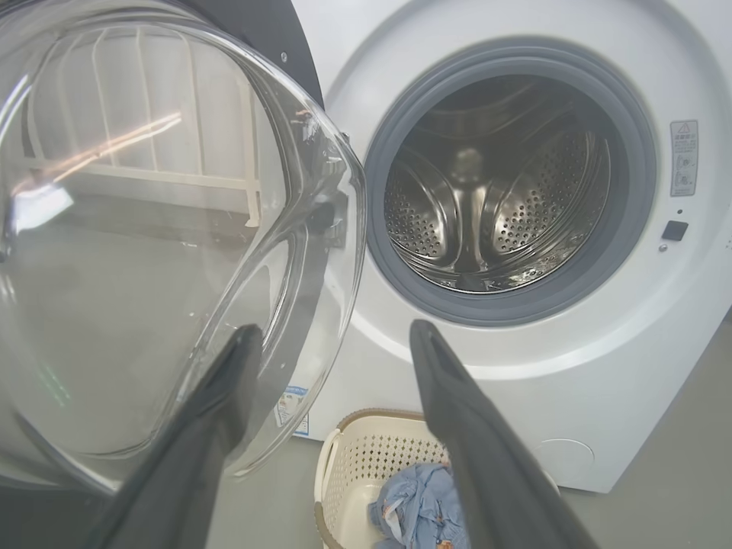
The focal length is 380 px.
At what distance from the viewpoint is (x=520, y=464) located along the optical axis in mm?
71

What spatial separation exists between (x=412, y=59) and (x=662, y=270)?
0.373 meters

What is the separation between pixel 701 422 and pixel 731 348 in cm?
40.6

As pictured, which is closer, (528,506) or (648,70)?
(528,506)

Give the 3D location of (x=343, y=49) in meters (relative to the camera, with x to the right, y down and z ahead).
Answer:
(-0.023, -0.222, 0.372)

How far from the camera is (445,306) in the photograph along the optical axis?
52.8 centimetres

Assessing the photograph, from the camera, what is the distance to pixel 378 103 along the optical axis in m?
0.408

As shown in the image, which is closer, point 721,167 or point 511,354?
point 721,167

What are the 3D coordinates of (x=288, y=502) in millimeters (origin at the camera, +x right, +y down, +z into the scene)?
(-117, 343, 578)

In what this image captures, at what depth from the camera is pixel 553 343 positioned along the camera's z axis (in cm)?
52.5

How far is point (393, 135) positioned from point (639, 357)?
0.411 meters

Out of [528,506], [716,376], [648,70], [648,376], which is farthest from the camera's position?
[716,376]

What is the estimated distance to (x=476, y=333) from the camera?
0.538m

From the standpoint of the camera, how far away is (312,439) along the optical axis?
0.659 m

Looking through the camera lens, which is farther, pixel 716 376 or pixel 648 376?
pixel 716 376

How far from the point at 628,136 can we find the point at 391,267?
0.953 ft

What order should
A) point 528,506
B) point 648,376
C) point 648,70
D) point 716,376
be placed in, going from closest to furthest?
point 528,506 → point 648,70 → point 648,376 → point 716,376

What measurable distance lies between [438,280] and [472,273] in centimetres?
4.6

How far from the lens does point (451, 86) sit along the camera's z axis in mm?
393

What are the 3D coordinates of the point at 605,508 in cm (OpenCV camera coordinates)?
(37.5, 36.8, 62.0)

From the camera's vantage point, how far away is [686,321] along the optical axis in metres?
0.467

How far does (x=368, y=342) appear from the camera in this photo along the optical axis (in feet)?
1.791

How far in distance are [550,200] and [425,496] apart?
1.334 ft
